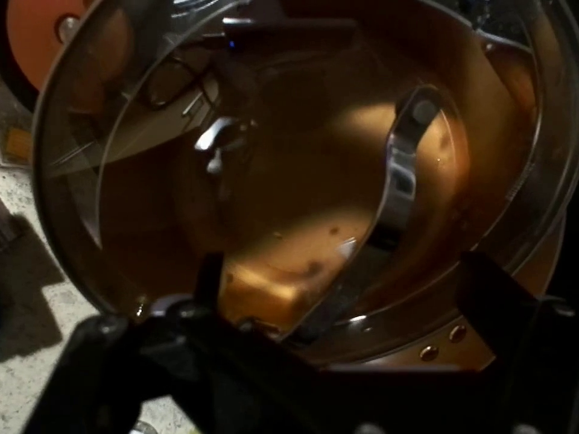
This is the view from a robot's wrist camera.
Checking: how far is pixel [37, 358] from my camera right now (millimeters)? approx. 455 mm
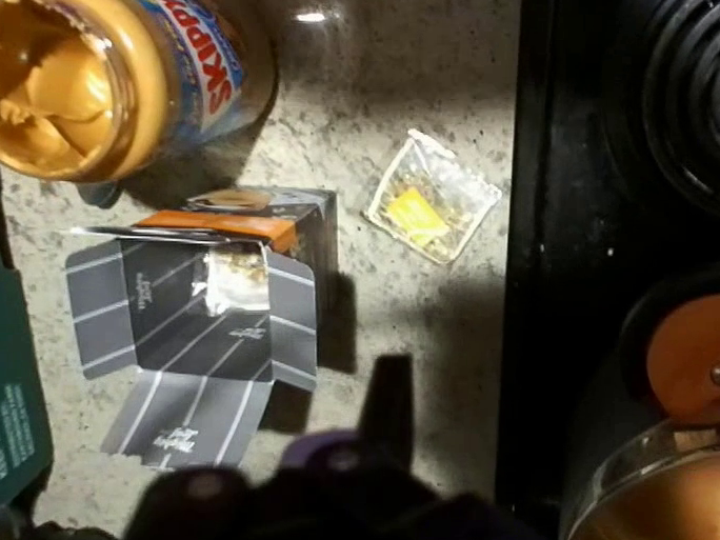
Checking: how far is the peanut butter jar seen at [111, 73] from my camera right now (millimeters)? approx. 375 mm
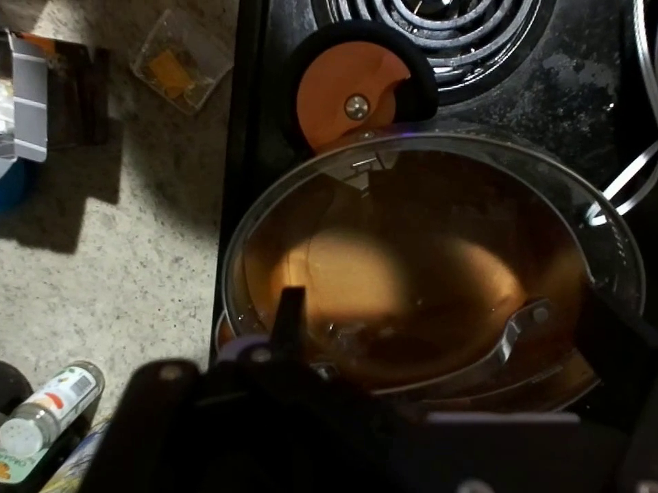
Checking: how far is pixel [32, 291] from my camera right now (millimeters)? approx. 523 mm
